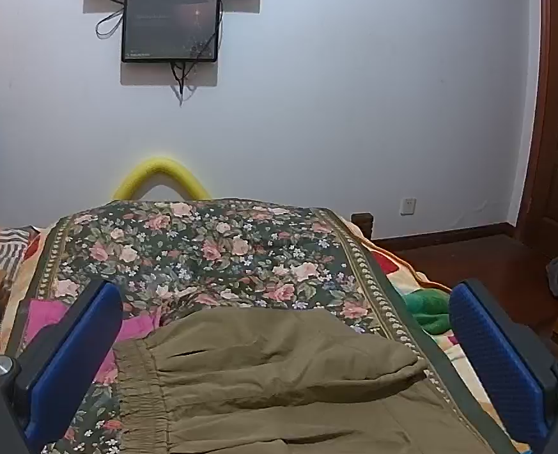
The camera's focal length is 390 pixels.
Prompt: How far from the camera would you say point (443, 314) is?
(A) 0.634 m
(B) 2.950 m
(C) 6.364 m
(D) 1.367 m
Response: A

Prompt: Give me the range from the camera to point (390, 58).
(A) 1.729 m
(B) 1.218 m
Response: A

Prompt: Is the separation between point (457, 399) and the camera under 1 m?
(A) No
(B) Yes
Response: B

